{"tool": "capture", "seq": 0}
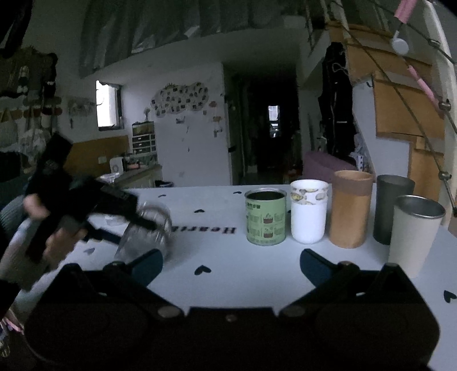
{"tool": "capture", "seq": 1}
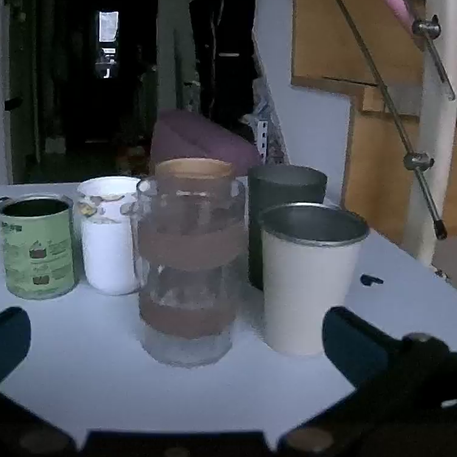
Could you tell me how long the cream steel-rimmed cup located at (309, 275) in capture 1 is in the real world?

11.5 centimetres.

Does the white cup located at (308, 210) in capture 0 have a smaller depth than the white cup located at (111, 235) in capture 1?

Yes.

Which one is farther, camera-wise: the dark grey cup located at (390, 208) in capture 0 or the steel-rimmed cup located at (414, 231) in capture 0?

The dark grey cup.

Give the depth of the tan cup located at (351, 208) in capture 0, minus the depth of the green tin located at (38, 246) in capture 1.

-9.1 centimetres.

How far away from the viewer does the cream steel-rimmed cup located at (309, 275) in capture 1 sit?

29.0 centimetres.

